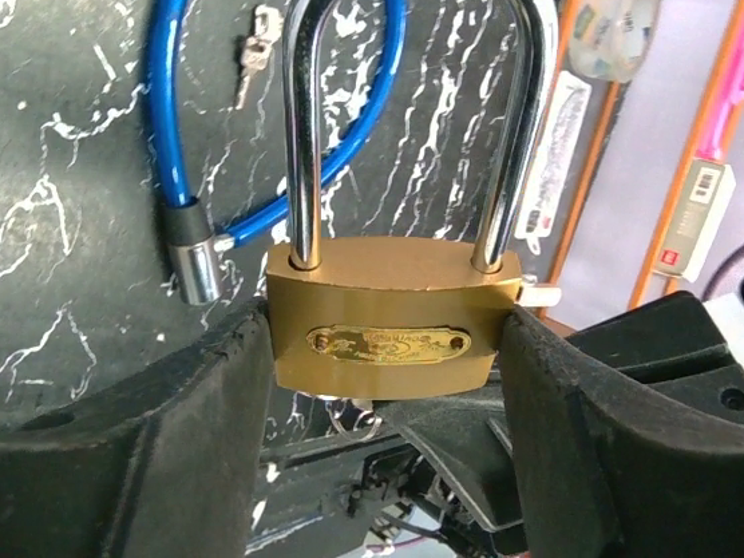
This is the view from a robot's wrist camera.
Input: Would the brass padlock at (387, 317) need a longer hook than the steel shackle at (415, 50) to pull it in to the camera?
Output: No.
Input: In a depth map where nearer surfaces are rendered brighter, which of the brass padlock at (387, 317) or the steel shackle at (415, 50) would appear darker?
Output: The steel shackle.
